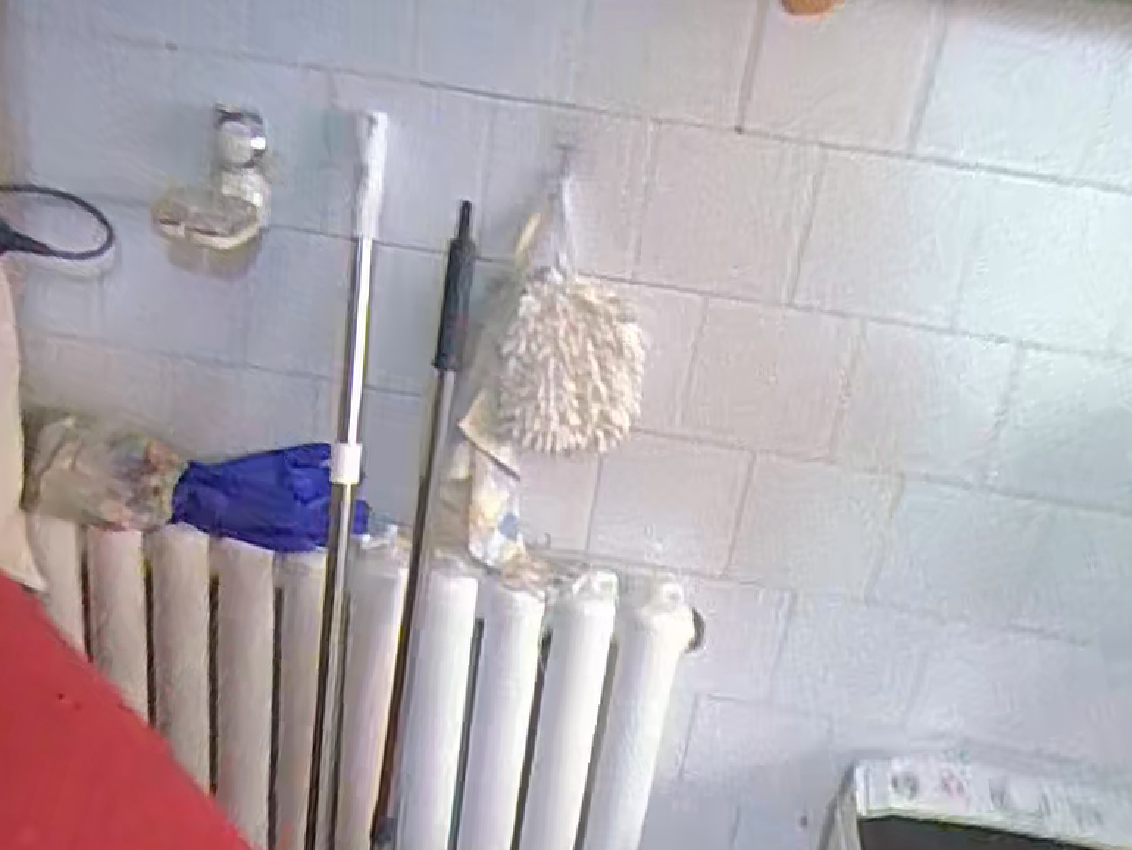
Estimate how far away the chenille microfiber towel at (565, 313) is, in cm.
94.5
